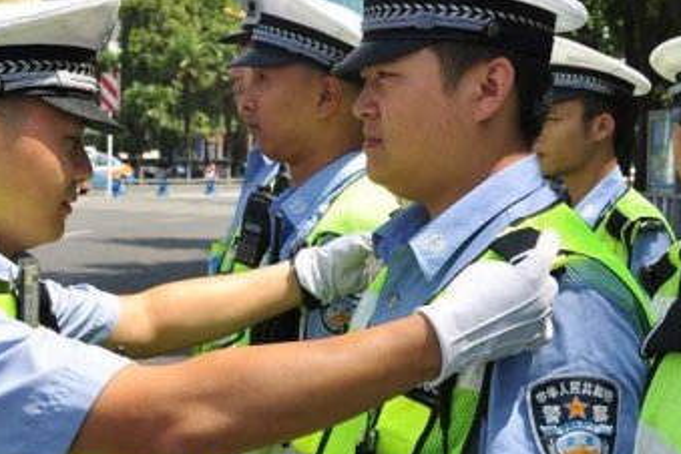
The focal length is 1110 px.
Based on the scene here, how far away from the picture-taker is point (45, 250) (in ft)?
53.3

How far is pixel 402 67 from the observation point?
7.49 ft

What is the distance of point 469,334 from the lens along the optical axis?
71.3 inches

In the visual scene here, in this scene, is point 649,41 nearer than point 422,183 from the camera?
No

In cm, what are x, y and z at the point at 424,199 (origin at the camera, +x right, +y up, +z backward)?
(18, 6, -236)

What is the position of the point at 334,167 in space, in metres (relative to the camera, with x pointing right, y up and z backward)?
(-0.02, 0.19, -3.60)

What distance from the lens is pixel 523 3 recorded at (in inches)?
90.0

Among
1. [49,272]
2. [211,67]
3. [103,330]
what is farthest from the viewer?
[211,67]

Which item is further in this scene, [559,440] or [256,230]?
[256,230]

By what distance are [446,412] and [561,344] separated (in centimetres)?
23

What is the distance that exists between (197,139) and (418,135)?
202ft

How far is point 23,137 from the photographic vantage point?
221cm

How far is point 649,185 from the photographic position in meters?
11.1

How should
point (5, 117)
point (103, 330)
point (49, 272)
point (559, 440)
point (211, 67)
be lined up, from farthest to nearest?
point (211, 67), point (49, 272), point (103, 330), point (5, 117), point (559, 440)

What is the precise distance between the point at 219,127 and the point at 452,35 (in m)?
57.0

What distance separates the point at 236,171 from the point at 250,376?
60991 mm

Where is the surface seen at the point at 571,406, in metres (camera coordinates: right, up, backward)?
(0.39, -0.30, -1.83)

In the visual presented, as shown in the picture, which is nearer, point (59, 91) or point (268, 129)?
point (59, 91)

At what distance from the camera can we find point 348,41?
366 cm

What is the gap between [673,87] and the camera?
4.58 m

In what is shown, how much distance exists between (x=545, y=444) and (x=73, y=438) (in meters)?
0.77

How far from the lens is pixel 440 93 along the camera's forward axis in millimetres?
2258

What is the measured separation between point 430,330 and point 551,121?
11.5 ft
